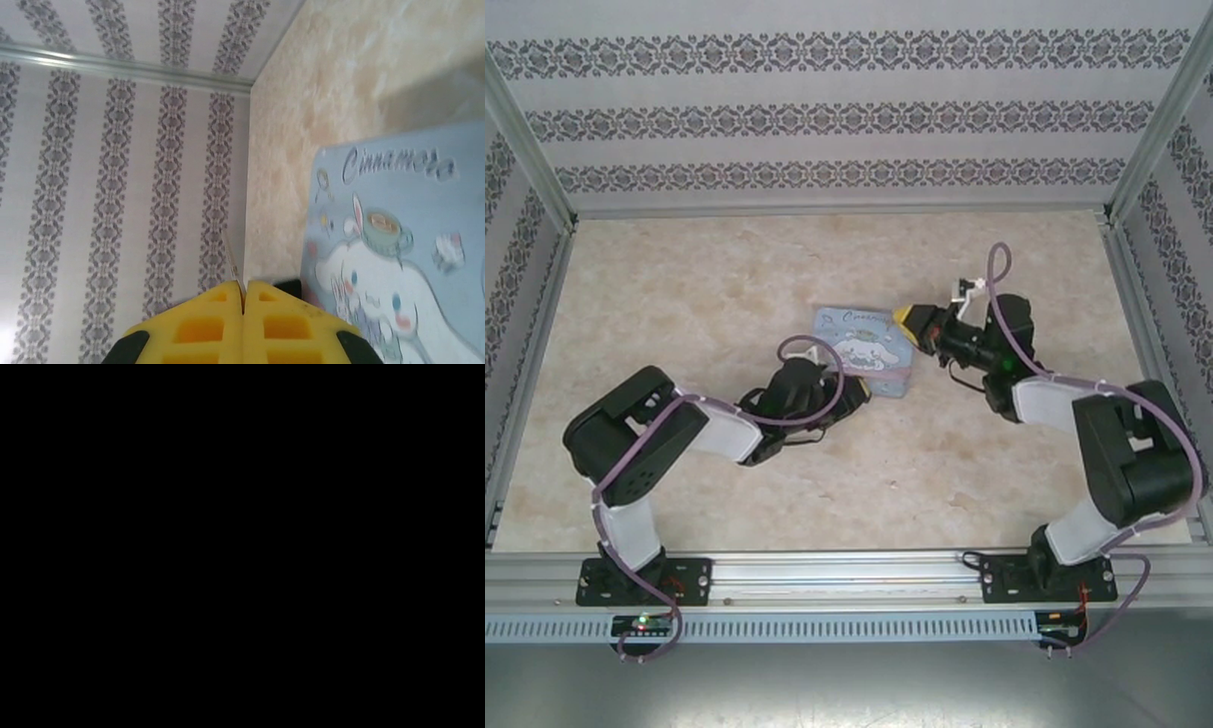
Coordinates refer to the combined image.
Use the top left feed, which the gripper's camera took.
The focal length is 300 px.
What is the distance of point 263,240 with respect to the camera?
1.979 feet

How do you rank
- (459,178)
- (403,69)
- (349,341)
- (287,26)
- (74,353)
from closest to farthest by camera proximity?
1. (349,341)
2. (459,178)
3. (403,69)
4. (287,26)
5. (74,353)

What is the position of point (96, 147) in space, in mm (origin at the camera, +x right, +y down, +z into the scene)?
(-369, -93, 749)

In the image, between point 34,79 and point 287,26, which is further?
point 34,79

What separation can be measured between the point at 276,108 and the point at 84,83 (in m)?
0.517

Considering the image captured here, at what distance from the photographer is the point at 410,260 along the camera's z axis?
0.451ft

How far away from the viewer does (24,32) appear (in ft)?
2.173

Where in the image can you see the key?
(232, 261)

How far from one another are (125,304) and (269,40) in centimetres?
70.5

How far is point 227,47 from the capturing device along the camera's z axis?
688mm

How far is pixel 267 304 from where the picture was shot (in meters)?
0.076

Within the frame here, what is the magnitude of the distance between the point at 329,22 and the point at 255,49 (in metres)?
0.326

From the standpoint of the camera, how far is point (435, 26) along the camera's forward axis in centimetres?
22.5

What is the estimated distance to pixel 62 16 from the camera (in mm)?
604

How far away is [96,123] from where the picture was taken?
2.478 feet

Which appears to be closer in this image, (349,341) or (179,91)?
(349,341)

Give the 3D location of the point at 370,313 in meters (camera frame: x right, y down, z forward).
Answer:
(0.071, 0.071, 0.163)

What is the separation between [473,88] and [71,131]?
0.798m
